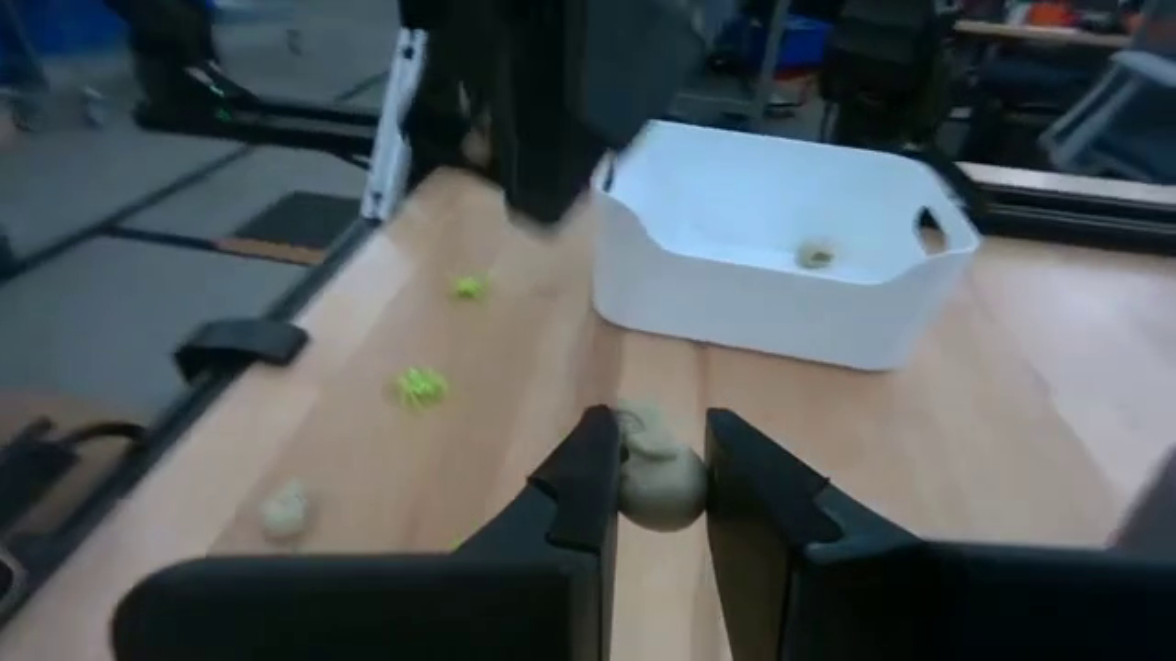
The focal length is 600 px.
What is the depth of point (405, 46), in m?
0.454
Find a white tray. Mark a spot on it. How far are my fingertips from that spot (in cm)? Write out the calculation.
Where the fingertips would meet: at (650, 432), depth: about 10.9 cm
White tray: at (737, 199), depth: about 41.1 cm
Forward = object depth - fingertip depth = 41.1 - 10.9 = 30.2 cm
Right of the fingertips: about 9.0 cm
Down from the fingertips: about -11.0 cm
Straight-line distance = sqrt(forward^2 + right^2 + down^2) = sqrt(30.2^2 + 9.0^2 + (-11.0)^2) = 33.4 cm
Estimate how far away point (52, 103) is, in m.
2.674
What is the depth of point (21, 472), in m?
0.202
